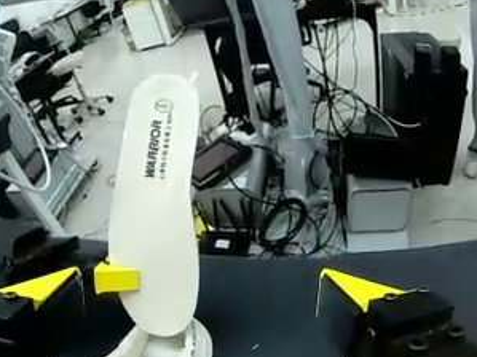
After the wrist spins the camera 360 degrees about its viewing axis, where does the insole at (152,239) appear, left or right?
Answer: left
Is a small rightward camera yaw a good way to centre the insole?
Answer: no
